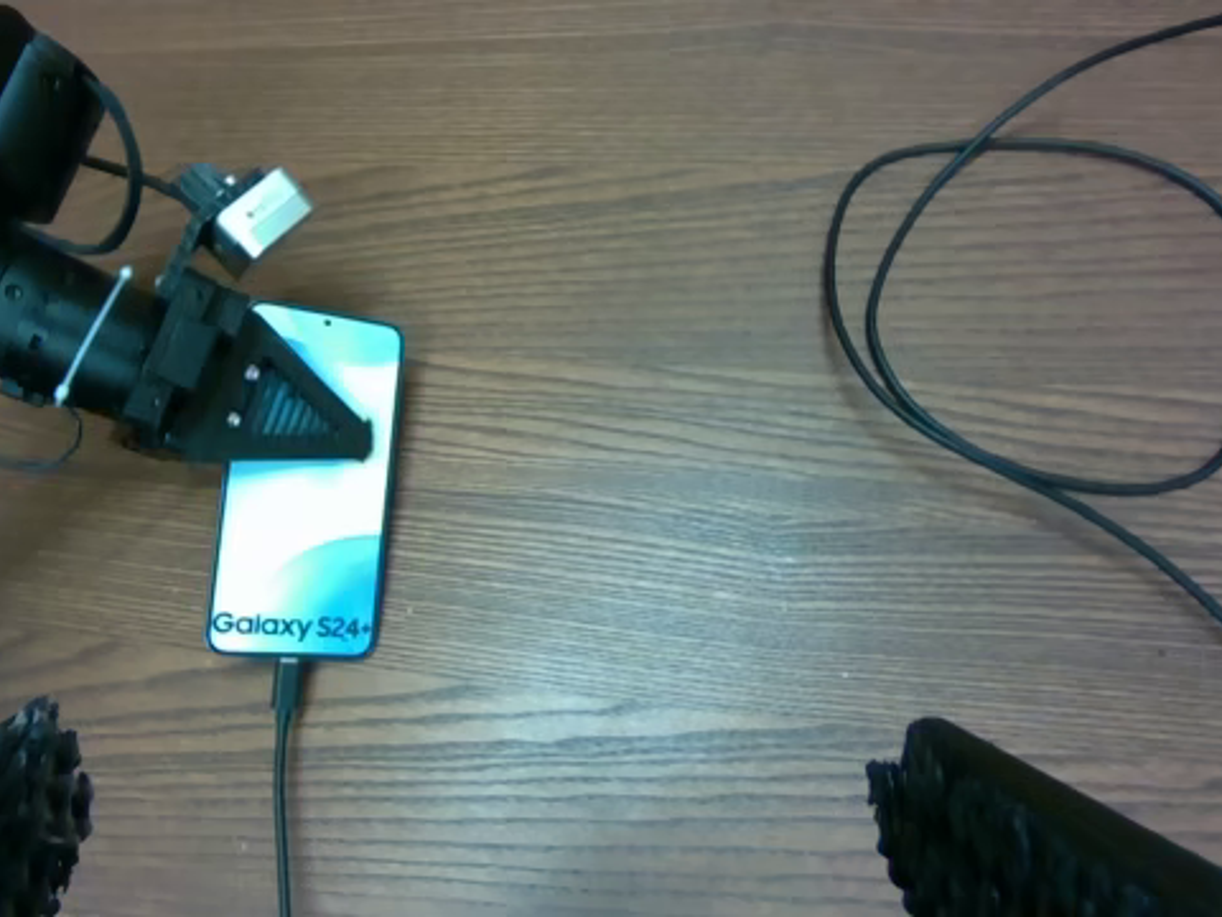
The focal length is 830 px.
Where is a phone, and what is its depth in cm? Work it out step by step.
Pixel: (299, 559)
Edges: (229, 475), (390, 494)
Size in pixels = √((390 − 229)² + (494 − 475)²) = 162 px
Real size ≈ 7.4 cm
Depth = focal length × real size ÷ size in pixels = 830 × 7.4 ÷ 162 = 37.9 cm
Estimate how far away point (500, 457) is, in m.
0.410
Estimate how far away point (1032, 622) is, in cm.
35.1
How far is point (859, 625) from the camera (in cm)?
36.1
